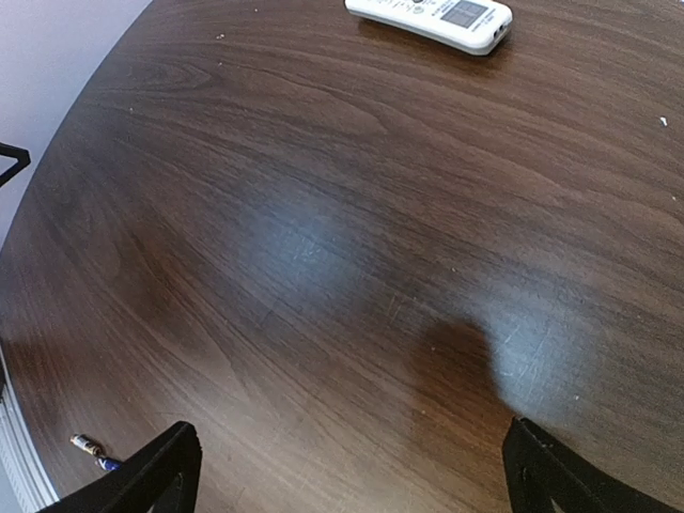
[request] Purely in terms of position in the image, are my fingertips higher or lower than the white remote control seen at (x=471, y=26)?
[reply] lower
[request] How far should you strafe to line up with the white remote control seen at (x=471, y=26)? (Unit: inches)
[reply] right by 3.1
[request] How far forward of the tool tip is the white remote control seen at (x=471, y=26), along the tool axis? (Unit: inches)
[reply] 6.9
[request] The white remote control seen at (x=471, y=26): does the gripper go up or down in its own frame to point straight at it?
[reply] up
